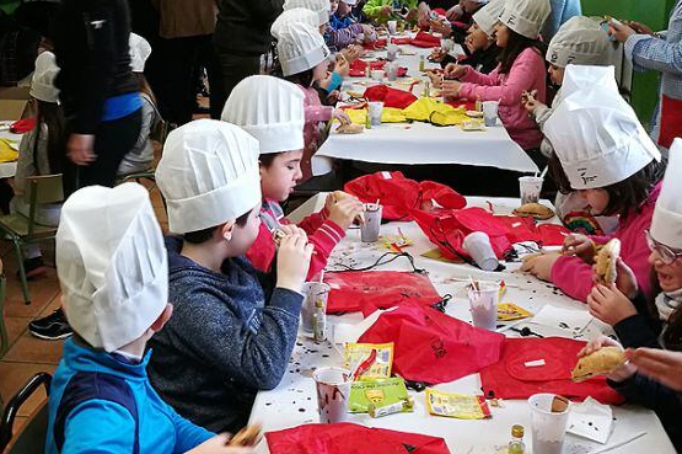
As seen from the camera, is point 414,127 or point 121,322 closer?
point 121,322

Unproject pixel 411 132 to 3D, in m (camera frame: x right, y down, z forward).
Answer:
(0.33, -0.46, 4.62)

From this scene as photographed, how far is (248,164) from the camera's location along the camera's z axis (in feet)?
7.55

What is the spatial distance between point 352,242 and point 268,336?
3.54ft

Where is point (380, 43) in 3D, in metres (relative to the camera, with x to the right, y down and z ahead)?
(0.33, -1.57, 8.07)

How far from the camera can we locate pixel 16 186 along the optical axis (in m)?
4.55

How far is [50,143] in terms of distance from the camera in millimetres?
4295

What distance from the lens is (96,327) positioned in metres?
1.59

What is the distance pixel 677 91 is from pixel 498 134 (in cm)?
89

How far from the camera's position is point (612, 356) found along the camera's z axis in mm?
2080

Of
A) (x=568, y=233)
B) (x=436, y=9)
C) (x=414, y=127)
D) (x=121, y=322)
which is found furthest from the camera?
(x=436, y=9)

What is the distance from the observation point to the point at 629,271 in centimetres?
256

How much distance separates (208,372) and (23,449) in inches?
18.8

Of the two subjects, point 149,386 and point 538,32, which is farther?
point 538,32

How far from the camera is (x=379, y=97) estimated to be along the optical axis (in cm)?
531

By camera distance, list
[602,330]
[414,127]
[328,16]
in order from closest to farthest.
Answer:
[602,330] → [414,127] → [328,16]

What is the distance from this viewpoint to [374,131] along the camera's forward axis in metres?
4.65

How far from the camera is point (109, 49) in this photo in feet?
12.0

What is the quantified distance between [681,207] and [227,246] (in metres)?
1.08

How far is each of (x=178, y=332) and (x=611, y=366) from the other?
3.07 ft

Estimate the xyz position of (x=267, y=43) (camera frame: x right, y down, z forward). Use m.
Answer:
(-0.44, -1.10, 5.57)

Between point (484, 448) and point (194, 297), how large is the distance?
2.28ft

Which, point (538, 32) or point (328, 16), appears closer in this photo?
point (538, 32)
